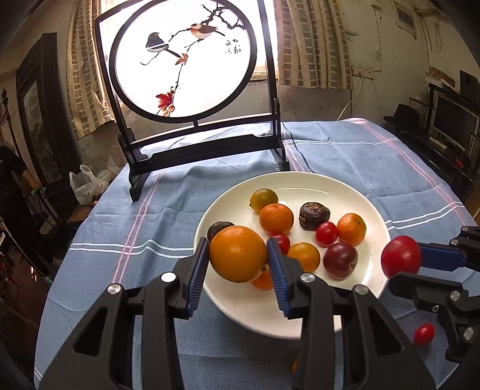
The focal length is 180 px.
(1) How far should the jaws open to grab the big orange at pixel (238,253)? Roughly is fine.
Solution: 4 cm.
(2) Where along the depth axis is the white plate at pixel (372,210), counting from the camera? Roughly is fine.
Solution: 21 cm.
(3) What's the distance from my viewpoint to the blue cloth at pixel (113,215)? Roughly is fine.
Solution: 33 cm.
